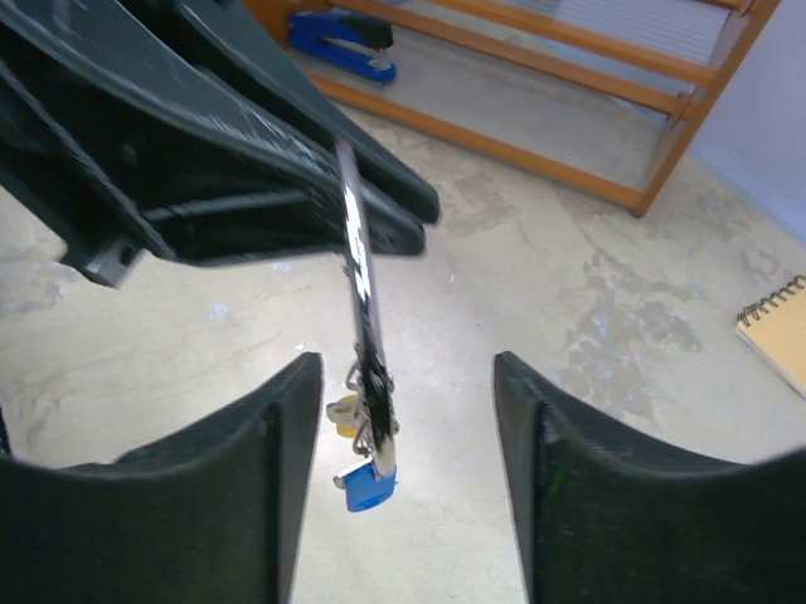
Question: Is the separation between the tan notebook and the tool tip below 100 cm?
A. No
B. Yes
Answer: B

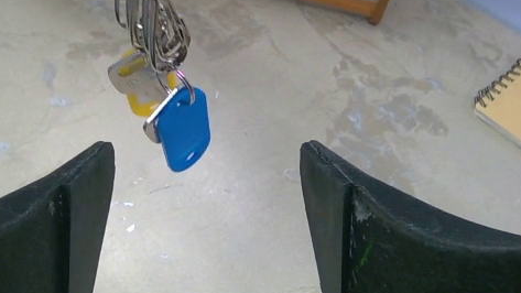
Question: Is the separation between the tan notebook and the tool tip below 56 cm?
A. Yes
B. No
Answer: A

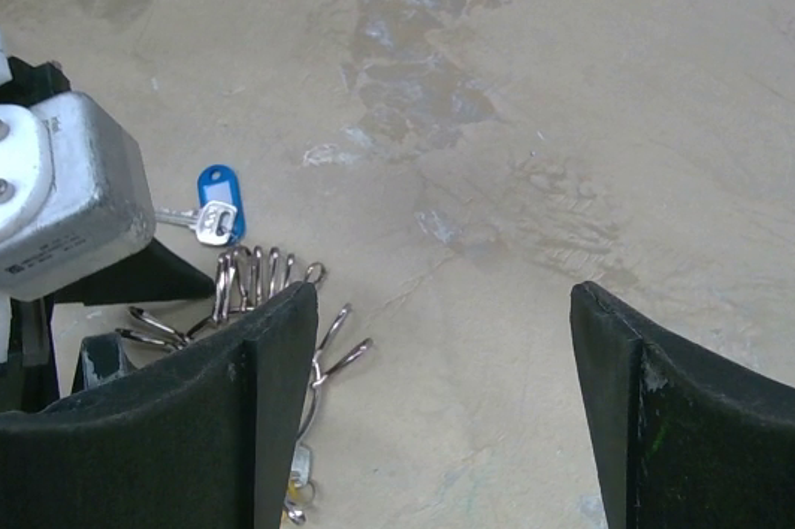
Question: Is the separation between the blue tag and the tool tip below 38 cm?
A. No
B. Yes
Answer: B

